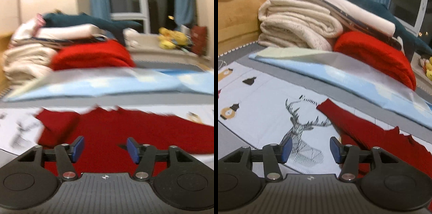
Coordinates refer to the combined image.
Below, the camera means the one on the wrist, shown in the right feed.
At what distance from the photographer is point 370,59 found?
639 millimetres

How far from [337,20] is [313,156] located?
731 mm

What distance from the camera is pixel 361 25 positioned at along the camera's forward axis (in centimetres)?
64.2

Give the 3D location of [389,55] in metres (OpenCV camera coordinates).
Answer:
(0.353, -0.274, 0.585)

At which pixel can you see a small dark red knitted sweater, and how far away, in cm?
[384, 140], 40.3 cm

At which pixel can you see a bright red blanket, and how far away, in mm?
(375, 50), 595 mm

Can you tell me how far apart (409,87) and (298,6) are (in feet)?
2.794

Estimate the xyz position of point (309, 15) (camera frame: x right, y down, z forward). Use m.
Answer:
(-0.078, -0.562, 0.626)

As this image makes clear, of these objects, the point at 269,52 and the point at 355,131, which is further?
the point at 269,52

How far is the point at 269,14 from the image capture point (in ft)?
2.228

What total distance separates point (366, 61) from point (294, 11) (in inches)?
21.71

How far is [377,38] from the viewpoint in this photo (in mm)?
659

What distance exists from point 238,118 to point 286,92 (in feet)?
0.693

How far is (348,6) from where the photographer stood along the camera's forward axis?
608mm

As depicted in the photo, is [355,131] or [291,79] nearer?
[355,131]

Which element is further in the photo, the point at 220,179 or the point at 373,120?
the point at 373,120

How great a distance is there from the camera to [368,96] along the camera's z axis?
60.3cm

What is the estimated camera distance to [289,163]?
289 millimetres

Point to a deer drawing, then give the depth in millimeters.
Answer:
[302, 131], 373 millimeters

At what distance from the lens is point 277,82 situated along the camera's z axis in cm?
51.6

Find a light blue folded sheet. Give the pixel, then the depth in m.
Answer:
(349,76), 0.659 m
